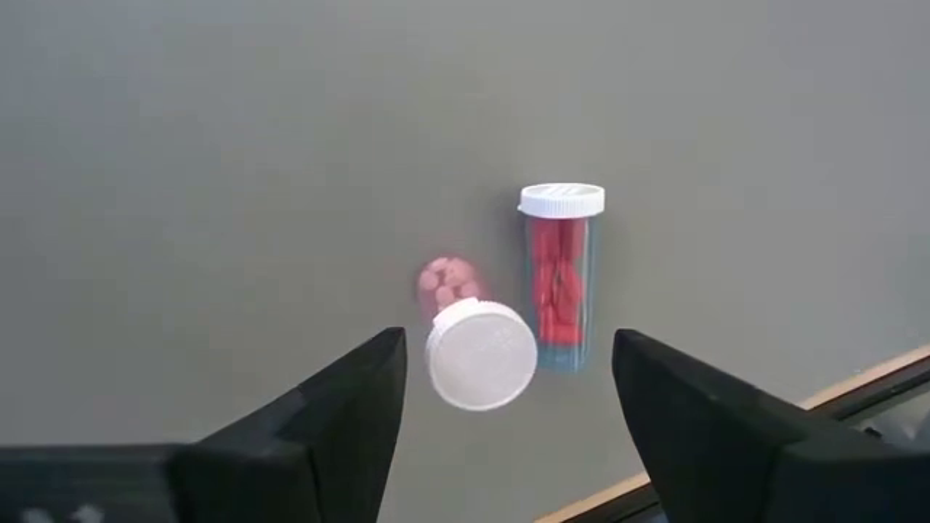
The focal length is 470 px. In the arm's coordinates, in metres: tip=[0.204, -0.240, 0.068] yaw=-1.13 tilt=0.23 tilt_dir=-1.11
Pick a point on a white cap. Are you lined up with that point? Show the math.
White cap: at (480, 342)
Where the gripper would land: (512, 347)
Gap right in the picture ≈ -0.008 m
Gap up in the picture ≈ 0.003 m
Picture right, in the arm's axes = (cos(yaw), sin(yaw)) = (cos(-1.13), sin(-1.13)) = (0.427, -0.904)
Picture up, in the arm's axes = (-sin(yaw), cos(yaw)) = (0.904, 0.427)
Move = gap right × picture right + gap up × picture up = -0.008 × (0.427, -0.904) + 0.003 × (0.904, 0.427) = (-0.001, 0.009) m
Target = tip + move = (0.204, -0.240) + (-0.001, 0.009) = (0.203, -0.231) m
Distance to move = √((-0.001)² + 0.009²) = 0.009 m
Lined up (within 0.02 m)? 0.009 < 0.02, so yes
